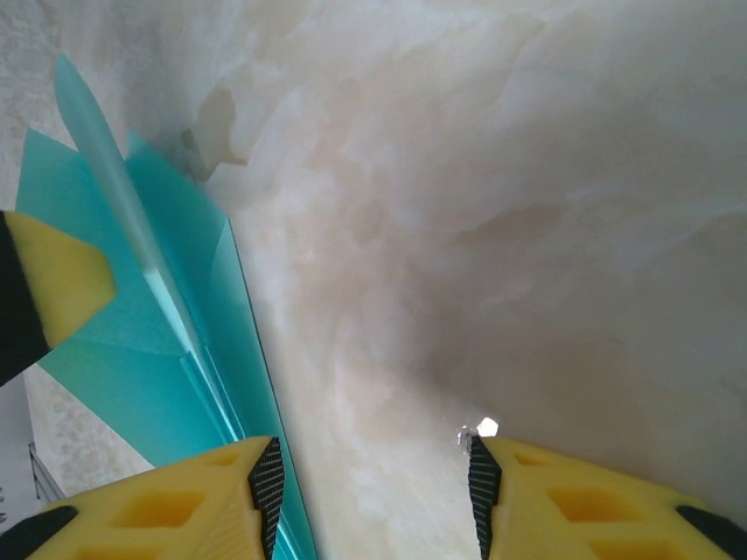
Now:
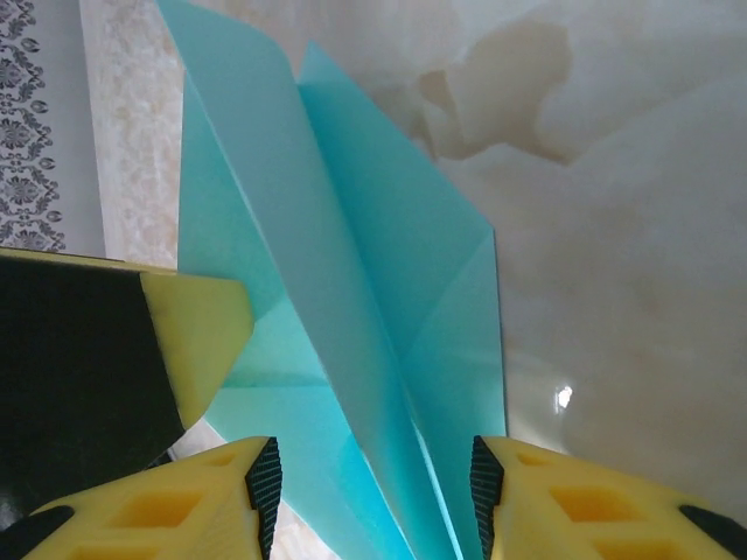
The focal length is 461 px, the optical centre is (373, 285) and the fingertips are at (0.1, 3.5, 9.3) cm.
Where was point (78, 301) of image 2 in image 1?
out of view
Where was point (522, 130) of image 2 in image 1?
[226, 152]
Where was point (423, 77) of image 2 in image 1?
[183, 134]
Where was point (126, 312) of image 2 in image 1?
out of view
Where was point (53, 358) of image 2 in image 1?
out of view
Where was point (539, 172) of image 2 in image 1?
[237, 173]
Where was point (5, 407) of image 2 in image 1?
out of view
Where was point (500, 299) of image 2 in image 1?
[239, 261]
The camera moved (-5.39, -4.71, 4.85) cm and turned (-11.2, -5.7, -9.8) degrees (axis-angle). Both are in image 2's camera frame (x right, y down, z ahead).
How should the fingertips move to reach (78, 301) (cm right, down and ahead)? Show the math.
In image 1: out of view, so can't triangulate
Estimated depth ≈ 8.5 cm
Right of the camera = (x - centre x) × depth / focal length = (78 - 373) × 8.5 / 461 = -5.4 cm
Down from the camera = (y - centre y) × depth / focal length = (301 - 285) × 8.5 / 461 = 0.3 cm
From the fingertips = (right, down, depth) - fingertips = (-5.4, 0.3, 8.5) - (0.1, 3.5, 9.3) = (-5.5, -3.2, -0.8) cm
Between the fingers? no
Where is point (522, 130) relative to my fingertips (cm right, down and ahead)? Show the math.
In image 1: (226, 152)
Lens distortion: small
Corrected for the turn = (226, 152) rotated by (11.2, 5.7, 9.8) degrees = (299, 31)
Parallax in x = 299 - 522 = -223 px
Pixels from centre = 299 - 373 = -74 px
Depth = (focal length × move right - pixels from centre × move ahead) / parallax = (461 × (-5.39) - (-74) × 4.85) / (-223) = (-2484.79 - (-358.9)) / (-223) = -2125.89 / (-223) = 9.5 cm
Right of the camera = (x - centre x) × depth / focal length = (522 - 373) × 9.5 / 461 = 3.1 cm
Down from the camera = (y - centre y) × depth / focal length = (130 - 285) × 9.5 / 461 = -3.2 cm
From the fingertips = (right, down, depth) - fingertips = (3.1, -3.2, 9.5) - (0.1, 3.5, 9.3) = (3.0, -6.7, 0.2) cm
Between the fingers? no
